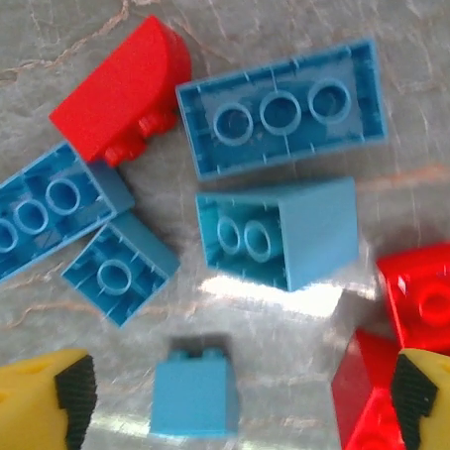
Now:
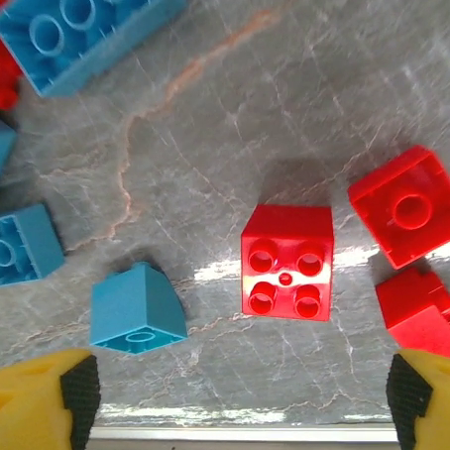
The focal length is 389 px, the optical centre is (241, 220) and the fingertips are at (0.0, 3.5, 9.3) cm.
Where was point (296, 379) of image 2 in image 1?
out of view
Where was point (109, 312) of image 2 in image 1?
[175, 403]
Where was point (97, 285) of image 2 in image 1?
[161, 366]
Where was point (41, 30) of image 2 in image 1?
[227, 115]
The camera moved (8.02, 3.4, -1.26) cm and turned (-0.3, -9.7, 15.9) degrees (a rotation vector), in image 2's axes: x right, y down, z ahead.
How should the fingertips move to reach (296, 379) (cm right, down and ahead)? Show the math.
Same point in image 1: out of view, so can't triangulate
Depth by eye ≈ 19.2 cm
Right of the camera = (x - centre x) · depth / focal length = (296 - 241) · 19.2 / 389 = 2.7 cm
Down from the camera = (y - centre y) · depth / focal length = (379 - 220) · 19.2 / 389 = 7.8 cm
Offset = (right, down, depth) - fingertips = (2.7, 7.8, 19.2) - (0.0, 3.5, 9.3) = (2.7, 4.3, 9.9) cm
Between the fingers? no
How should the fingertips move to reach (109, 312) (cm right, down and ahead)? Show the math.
Same point in image 1: (175, 403)
Lens distortion: small
Corrected for the turn = (175, 403) rotated by (0.3, 9.7, -15.9) degrees = (293, 402)
Shift in x = 293 - 109 = 184 px
Pixels from centre = 293 - 241 = 52 px
Depth = (focal length · move right - pixels from centre · move ahead) / shift = (389 · 8.02 - 52 · (-1.26)) / 184 = (3119.78 - (-65.52)) / 184 = 3185.3 / 184 = 17.3 cm
Right of the camera = (x - centre x) · depth / focal length = (109 - 241) · 17.3 / 389 = -5.9 cm
Down from the camera = (y - centre y) · depth / focal length = (312 - 220) · 17.3 / 389 = 4.1 cm
Offset = (right, down, depth) - fingertips = (-5.9, 4.1, 17.3) - (0.0, 3.5, 9.3) = (-5.9, 0.6, 8.0) cm
Between the fingers? no
